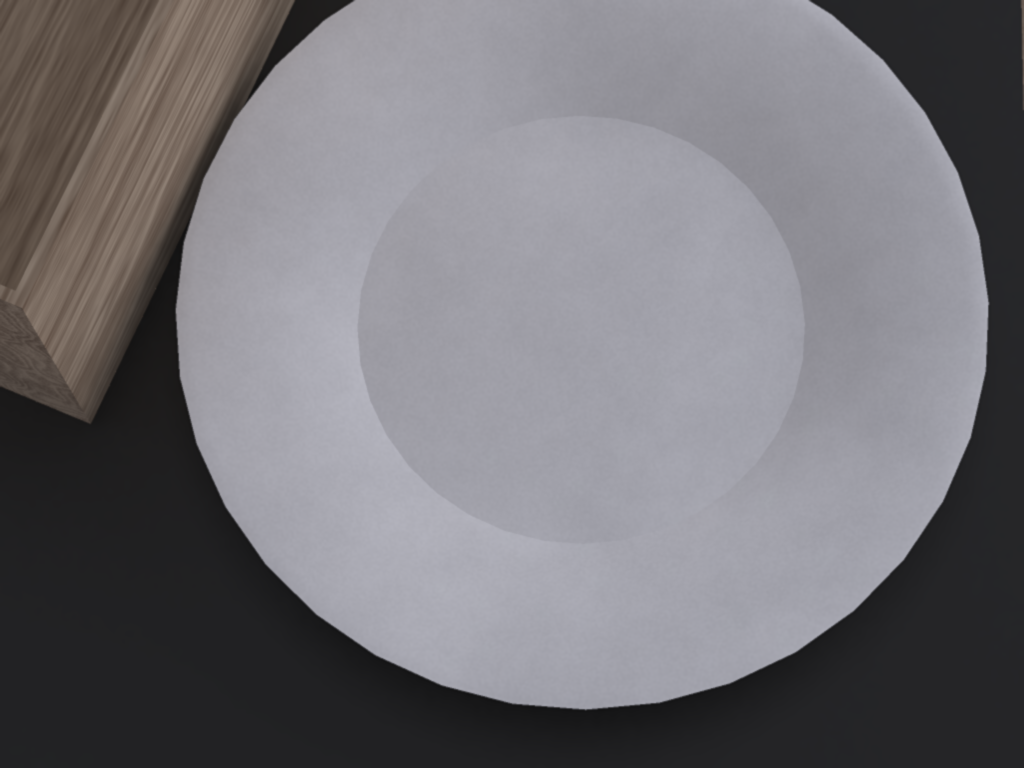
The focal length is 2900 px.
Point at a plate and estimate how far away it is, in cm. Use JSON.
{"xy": [582, 336], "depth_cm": 58.8}
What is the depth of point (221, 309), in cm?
58.0
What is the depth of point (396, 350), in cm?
58.8
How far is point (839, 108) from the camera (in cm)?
59.1
